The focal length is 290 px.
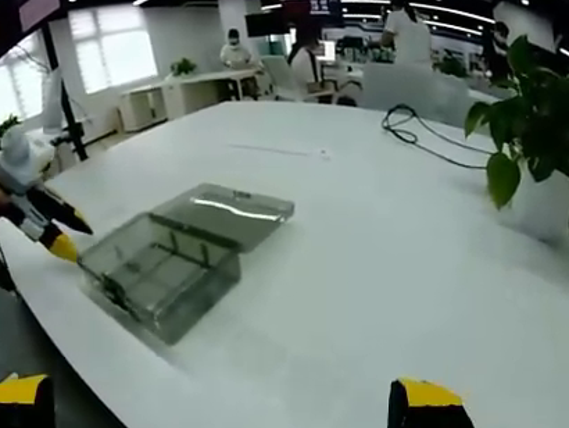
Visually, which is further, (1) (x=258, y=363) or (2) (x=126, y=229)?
(2) (x=126, y=229)

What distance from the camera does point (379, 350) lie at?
22.7 centimetres

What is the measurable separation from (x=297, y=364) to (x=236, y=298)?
0.098 meters

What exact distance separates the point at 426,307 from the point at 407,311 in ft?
0.080

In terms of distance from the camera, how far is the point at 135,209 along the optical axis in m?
0.461

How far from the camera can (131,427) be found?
0.519 feet

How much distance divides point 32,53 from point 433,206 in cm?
527.8

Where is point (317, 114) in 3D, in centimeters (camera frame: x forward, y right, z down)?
(98.0, 12.3, -34.3)

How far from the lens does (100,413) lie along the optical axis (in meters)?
0.169

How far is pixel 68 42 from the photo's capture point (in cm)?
326.2

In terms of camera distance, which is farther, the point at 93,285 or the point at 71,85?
the point at 71,85

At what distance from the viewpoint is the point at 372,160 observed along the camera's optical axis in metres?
0.598

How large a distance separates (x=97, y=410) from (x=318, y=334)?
21.0cm

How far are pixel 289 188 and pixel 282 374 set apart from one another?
0.328 meters

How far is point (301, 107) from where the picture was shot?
110.1 centimetres

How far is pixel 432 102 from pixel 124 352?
1212mm

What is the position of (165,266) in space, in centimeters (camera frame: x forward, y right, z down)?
(32.6, -14.1, 6.1)

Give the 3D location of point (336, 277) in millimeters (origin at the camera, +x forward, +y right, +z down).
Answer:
(308, 57, 66)

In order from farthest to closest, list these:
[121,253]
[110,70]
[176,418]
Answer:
[110,70] → [121,253] → [176,418]

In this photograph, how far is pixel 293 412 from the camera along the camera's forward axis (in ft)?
0.598

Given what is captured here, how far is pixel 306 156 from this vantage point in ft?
2.037

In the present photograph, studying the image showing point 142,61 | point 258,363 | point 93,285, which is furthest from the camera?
point 142,61
